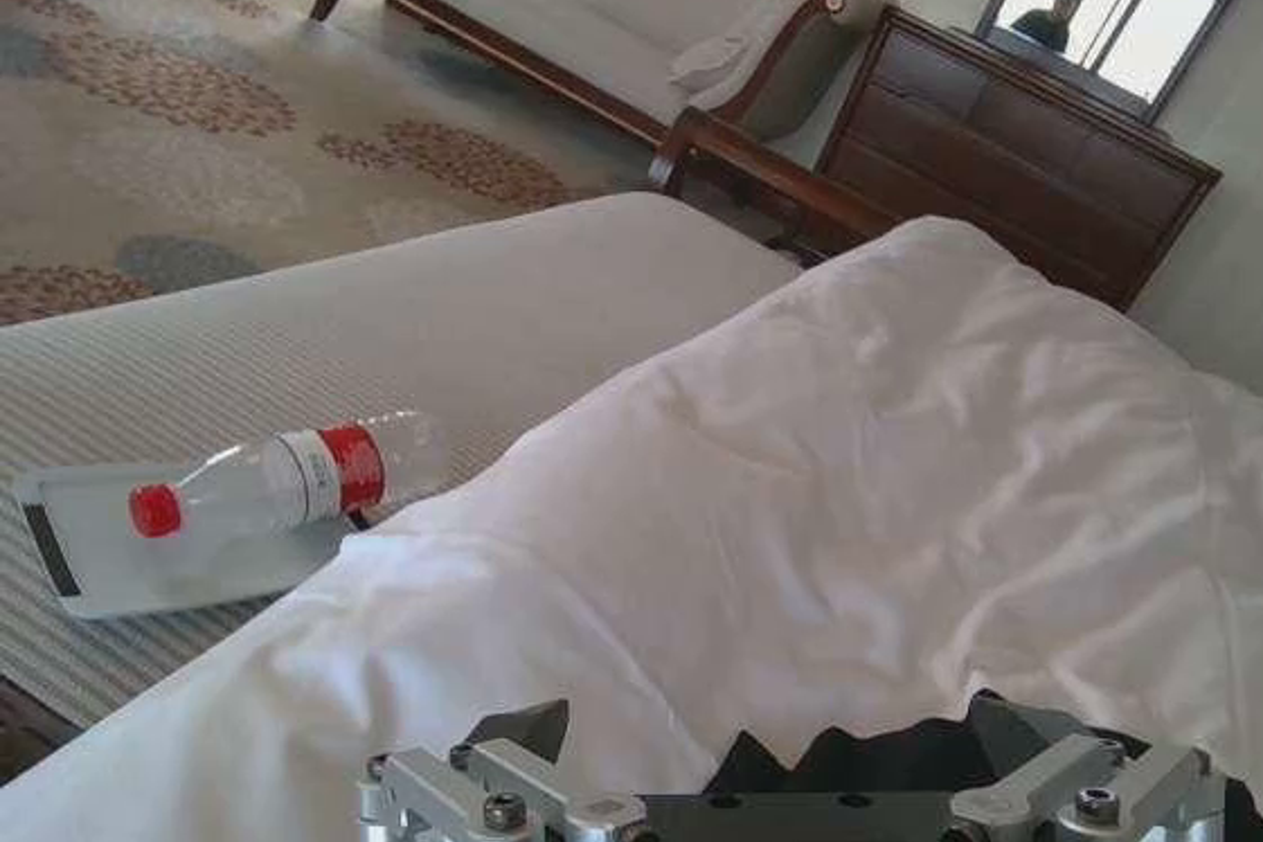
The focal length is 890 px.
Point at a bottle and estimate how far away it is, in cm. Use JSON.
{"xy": [298, 478], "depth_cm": 58.3}
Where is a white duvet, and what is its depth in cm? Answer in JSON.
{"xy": [928, 480], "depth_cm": 68.7}
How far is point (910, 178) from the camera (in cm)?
291.7
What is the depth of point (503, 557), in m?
0.370
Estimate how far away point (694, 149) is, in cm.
168.4
